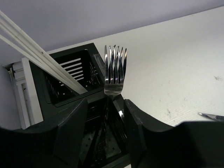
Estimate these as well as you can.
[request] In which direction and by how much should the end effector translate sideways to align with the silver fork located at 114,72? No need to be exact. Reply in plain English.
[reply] Best guess: 10 millimetres right.
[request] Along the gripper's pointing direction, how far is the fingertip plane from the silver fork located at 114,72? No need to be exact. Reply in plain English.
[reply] 32 millimetres more.
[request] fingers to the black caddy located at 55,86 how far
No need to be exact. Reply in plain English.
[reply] 126 millimetres away.
